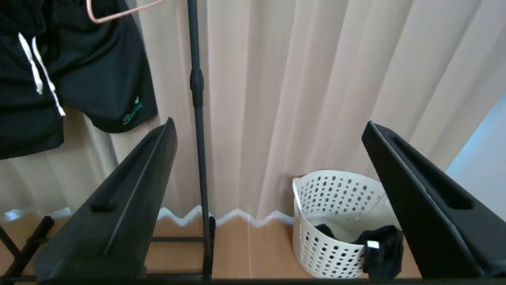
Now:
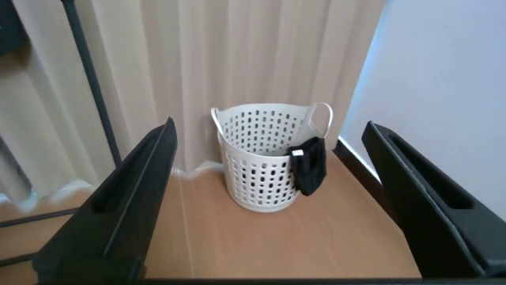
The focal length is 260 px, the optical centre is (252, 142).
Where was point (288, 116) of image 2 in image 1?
[365, 188]
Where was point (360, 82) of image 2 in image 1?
[451, 167]
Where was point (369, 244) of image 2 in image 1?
out of view
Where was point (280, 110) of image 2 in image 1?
[357, 180]
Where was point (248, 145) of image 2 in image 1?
[318, 204]
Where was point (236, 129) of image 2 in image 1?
[310, 190]
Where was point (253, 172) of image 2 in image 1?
[323, 249]
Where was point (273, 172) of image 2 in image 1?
[343, 255]
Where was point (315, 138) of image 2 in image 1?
[393, 227]
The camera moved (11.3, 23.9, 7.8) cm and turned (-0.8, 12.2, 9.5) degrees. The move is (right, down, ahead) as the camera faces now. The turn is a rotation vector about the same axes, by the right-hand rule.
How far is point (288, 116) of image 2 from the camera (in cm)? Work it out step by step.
Same point in image 1: (365, 188)
Lens distortion: small
With the camera's turn undone = (365, 188) rotated by (0.8, -12.2, -9.5) degrees = (309, 168)
Parallax in y = 168 − 116 = 52 px
Pixels from centre = 168 − 142 = 26 px
Depth = (focal length × move down − pixels from centre × move ahead) ÷ parallax = (260 × 23.9 − 26 × 7.8) ÷ 52 = (6214 − 202.8) ÷ 52 = 6011.2 ÷ 52 = 115.6 cm
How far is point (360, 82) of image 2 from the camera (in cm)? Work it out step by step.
Same point in image 1: (451, 167)
Lens distortion: small
With the camera's turn undone = (451, 167) rotated by (0.8, -12.2, -9.5) degrees = (376, 136)
Parallax in y = 136 − 82 = 54 px
Pixels from centre = 136 − 142 = -6 px
Depth = (focal length × move down − pixels from centre × move ahead) ÷ parallax = (260 × 23.9 − (-6) × 7.8) ÷ 54 = (6214 − (-46.8)) ÷ 54 = 6260.8 ÷ 54 = 115.9 cm
